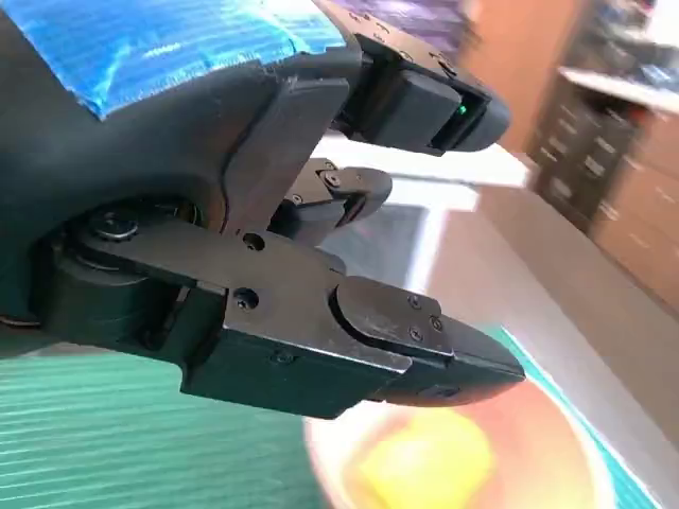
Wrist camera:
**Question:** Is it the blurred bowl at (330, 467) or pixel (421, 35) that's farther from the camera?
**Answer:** pixel (421, 35)

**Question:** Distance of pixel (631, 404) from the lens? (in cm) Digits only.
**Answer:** 139.0

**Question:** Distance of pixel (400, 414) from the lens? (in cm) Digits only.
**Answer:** 34.3

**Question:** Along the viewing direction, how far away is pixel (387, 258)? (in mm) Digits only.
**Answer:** 1502

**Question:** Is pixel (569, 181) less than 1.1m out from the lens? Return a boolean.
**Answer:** False

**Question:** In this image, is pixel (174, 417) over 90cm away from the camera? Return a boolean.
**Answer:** False

